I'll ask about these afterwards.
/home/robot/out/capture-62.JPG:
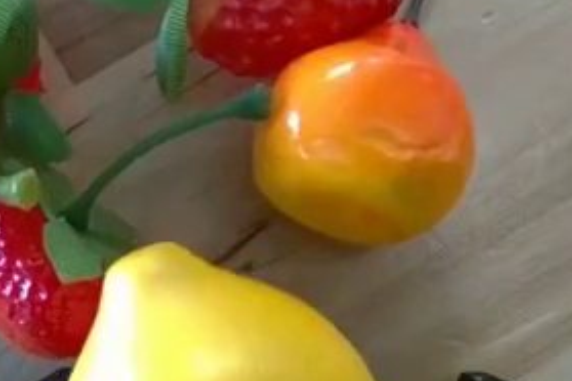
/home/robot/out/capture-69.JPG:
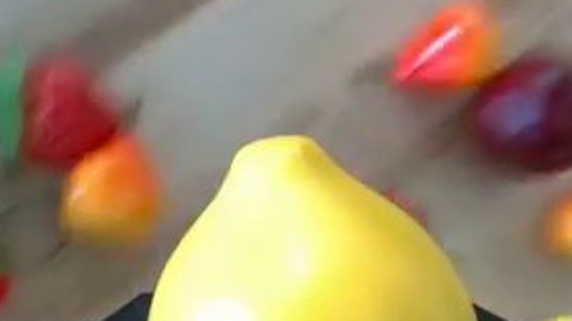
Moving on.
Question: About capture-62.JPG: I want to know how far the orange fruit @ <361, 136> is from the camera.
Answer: ~3.3 in

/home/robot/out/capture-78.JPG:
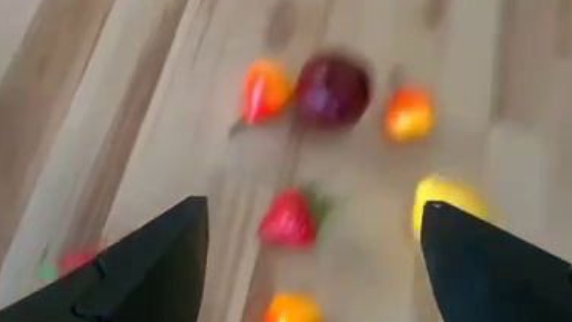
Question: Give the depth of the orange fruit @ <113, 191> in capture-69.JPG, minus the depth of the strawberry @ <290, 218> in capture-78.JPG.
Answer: -3.1 in

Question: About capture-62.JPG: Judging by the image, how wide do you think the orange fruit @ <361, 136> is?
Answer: ~1.2 in

